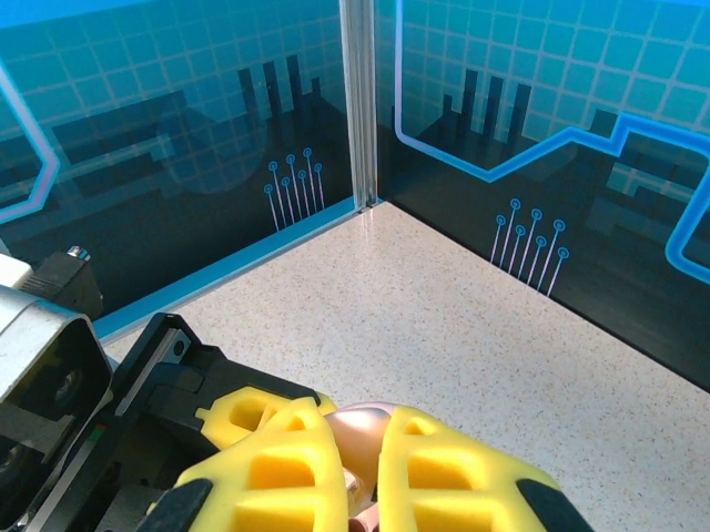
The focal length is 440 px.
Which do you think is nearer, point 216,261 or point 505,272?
point 505,272

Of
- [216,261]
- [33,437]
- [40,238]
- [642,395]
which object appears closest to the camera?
[33,437]

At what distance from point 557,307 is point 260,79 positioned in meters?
0.584

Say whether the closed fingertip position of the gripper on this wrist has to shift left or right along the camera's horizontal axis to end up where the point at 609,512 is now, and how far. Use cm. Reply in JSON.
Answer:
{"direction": "right", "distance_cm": 26.2}

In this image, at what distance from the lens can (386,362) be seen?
0.604 meters

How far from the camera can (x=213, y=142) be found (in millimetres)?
685

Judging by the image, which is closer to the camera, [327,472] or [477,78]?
[327,472]

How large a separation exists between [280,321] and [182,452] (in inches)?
20.34

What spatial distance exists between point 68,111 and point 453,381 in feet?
1.985

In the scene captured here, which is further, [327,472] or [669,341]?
[669,341]

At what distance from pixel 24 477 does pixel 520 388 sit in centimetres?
55.5

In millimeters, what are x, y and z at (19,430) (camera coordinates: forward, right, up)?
(92, -72, -34)

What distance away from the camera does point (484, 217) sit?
71.9 cm

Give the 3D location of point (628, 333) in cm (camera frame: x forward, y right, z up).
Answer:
(60.0, 37.9, -8.7)

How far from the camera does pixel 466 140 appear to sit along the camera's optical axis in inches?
26.69

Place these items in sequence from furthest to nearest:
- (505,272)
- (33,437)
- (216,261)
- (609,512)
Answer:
(216,261), (505,272), (609,512), (33,437)

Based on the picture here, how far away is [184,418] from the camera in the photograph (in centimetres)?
13.7

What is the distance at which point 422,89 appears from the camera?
702 mm

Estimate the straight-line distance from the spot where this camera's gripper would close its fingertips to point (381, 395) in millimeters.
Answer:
492

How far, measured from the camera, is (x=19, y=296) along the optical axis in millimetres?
93

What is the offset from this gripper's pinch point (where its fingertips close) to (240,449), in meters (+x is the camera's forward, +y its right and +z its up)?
(-0.020, -0.021, 0.004)

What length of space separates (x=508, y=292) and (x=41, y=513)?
0.663m

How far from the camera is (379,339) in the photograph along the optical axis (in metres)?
0.635

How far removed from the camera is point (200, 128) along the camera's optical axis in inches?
25.99

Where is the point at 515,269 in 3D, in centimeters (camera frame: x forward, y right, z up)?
(71.6, 26.2, 0.1)

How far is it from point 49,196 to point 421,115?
567 mm

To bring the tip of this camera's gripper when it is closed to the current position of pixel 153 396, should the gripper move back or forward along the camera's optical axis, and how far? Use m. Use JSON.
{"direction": "forward", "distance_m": 0.048}
